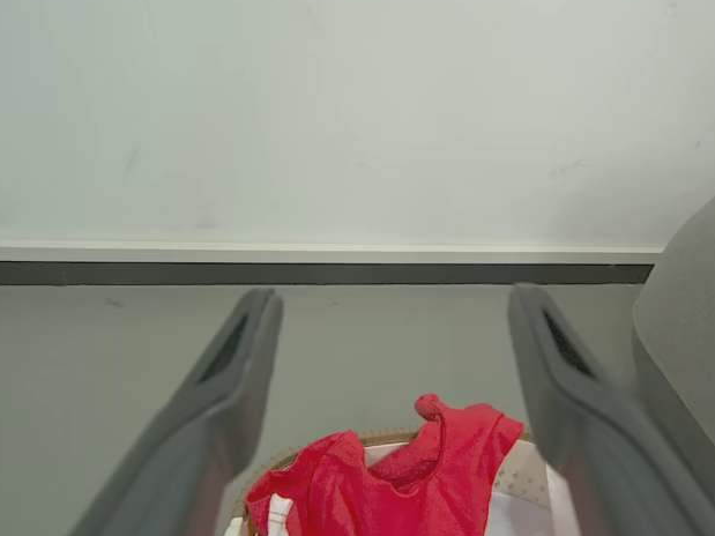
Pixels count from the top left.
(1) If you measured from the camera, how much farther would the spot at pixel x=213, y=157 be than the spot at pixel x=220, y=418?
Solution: About 615 mm
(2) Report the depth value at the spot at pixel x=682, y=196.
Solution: About 837 mm
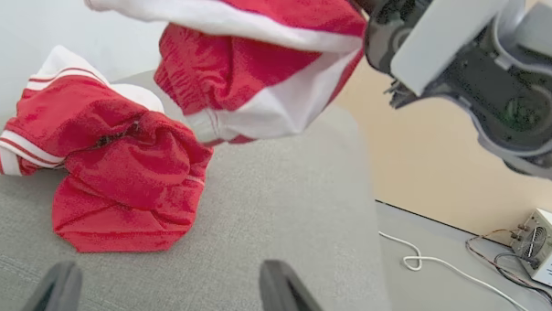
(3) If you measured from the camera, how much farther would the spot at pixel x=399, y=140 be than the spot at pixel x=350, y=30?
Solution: About 1489 mm
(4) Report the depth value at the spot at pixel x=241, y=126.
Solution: About 253 mm
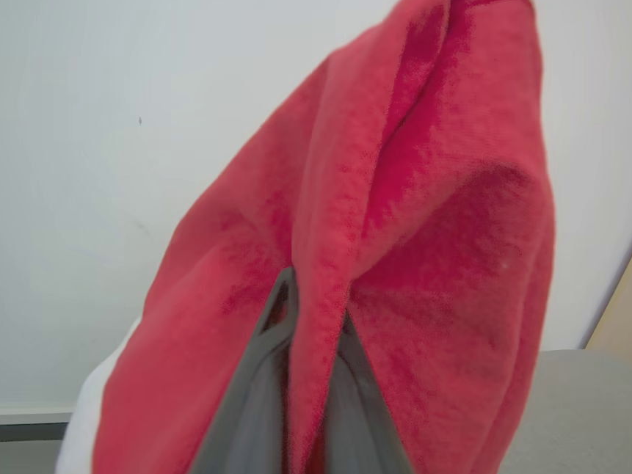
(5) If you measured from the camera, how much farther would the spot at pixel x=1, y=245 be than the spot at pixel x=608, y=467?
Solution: About 128 mm
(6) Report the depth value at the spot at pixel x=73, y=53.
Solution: About 470 mm
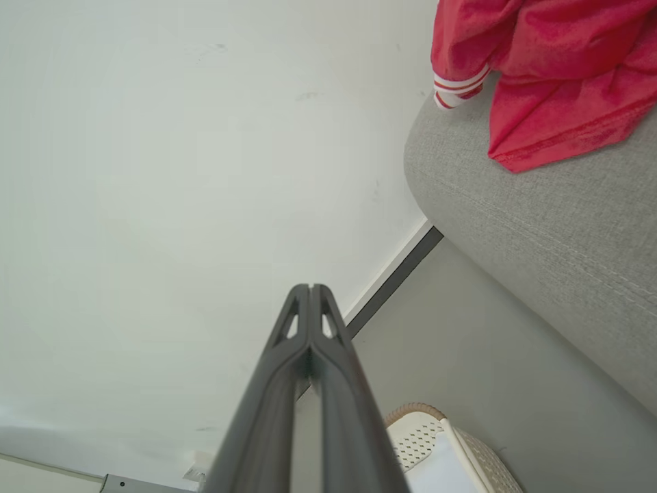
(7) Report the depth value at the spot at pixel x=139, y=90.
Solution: About 564 mm
